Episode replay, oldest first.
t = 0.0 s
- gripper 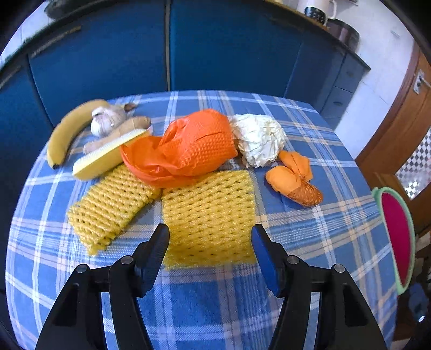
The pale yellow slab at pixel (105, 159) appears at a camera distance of 0.126 m.
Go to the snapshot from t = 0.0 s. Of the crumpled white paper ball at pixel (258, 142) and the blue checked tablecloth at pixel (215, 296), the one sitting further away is the crumpled white paper ball.
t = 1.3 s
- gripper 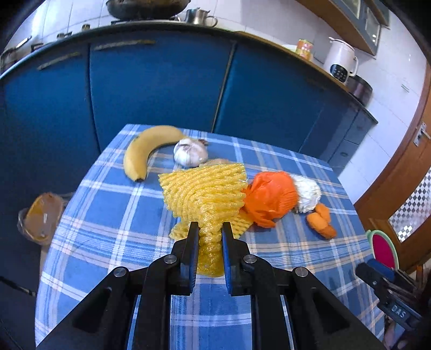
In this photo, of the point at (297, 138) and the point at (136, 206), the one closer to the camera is the point at (136, 206).
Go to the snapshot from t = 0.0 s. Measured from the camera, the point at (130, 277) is 0.063 m away.
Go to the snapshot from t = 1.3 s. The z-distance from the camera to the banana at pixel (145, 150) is 0.243 m.
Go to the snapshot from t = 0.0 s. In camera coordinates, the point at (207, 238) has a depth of 0.119 m.
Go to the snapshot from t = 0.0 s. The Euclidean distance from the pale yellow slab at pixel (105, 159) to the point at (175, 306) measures 0.135 m.
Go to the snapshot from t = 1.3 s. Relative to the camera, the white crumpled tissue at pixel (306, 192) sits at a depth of 0.219 m.
